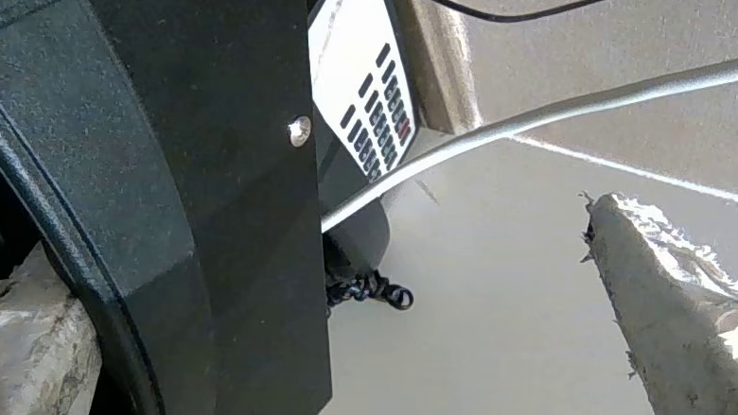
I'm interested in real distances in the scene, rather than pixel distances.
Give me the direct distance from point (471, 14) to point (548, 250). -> 0.170 metres
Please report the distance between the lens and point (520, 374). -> 0.414 metres
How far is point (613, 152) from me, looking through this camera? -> 0.462 metres
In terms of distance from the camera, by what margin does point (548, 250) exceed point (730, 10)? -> 0.132 metres
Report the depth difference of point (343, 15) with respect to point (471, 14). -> -0.089 metres
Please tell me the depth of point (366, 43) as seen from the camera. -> 0.356 metres
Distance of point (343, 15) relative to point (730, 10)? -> 0.185 metres
